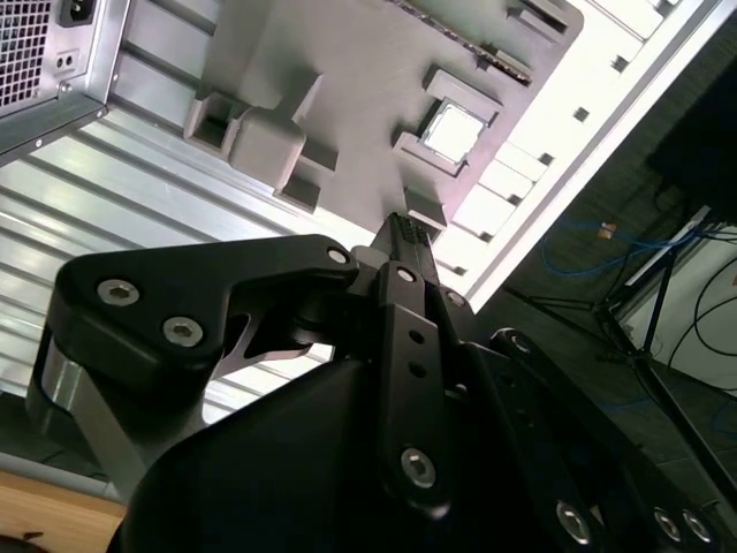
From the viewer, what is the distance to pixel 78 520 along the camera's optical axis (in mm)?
880

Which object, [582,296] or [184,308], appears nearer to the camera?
[184,308]

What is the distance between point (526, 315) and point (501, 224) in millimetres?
1186

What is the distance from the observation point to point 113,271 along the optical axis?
78 millimetres

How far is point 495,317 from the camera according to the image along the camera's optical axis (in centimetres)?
150.4

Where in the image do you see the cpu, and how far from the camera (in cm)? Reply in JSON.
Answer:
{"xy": [451, 129], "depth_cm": 32.7}

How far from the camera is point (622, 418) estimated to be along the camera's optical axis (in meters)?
1.793

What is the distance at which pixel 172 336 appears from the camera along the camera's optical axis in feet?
0.236

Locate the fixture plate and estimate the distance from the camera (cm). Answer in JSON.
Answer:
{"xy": [347, 69], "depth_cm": 31.8}

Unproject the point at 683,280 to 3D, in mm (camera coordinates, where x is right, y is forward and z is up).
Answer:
(880, 1257, -18)

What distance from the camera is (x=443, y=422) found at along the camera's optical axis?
0.250ft

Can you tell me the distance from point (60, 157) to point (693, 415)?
2118 millimetres

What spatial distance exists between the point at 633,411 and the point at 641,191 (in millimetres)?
961

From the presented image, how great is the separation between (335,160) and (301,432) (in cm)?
28.7

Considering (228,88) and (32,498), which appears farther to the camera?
(32,498)

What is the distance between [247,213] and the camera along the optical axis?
38.7cm

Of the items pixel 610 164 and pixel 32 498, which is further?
pixel 610 164

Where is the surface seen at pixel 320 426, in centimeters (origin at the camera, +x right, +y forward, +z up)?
(-0.7, 7.3, -2.4)

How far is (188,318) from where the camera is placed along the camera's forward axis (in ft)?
0.253
